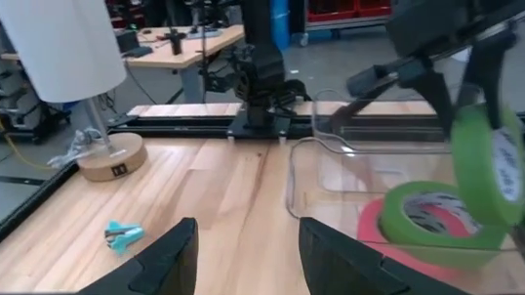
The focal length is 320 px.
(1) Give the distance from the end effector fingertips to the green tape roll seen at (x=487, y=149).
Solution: 11.2 in from the fingertips.
